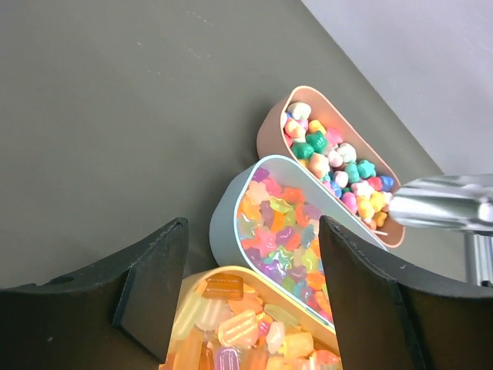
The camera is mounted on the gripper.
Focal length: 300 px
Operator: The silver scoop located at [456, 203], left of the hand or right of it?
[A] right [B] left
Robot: A
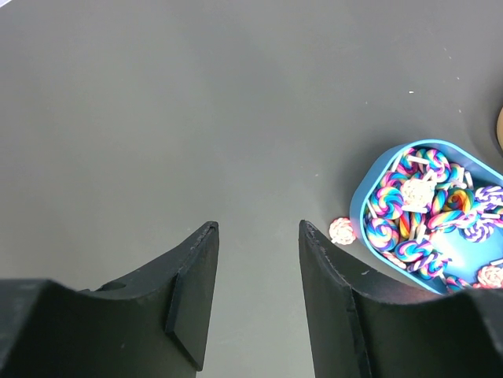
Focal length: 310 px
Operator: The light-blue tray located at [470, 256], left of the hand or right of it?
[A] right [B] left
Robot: A
